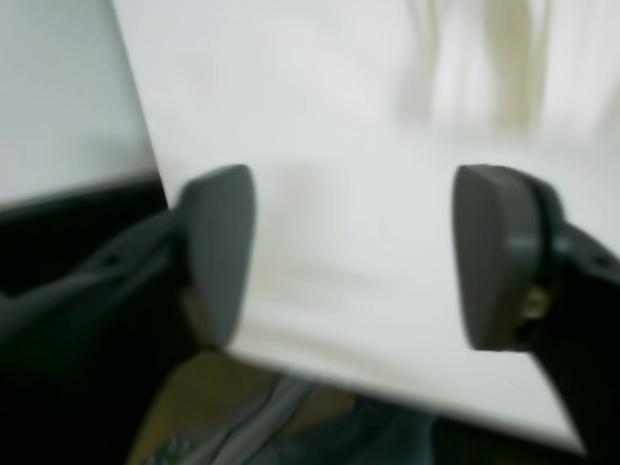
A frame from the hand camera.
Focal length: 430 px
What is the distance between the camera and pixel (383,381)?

0.263 meters

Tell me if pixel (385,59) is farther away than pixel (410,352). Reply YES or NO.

NO

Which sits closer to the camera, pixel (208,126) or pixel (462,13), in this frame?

pixel (462,13)

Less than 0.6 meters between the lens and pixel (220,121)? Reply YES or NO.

YES

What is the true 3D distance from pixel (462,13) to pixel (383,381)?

0.205 meters

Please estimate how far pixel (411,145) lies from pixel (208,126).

0.159 meters

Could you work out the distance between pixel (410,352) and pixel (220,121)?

0.192 meters

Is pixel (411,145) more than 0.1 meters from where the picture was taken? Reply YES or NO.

YES

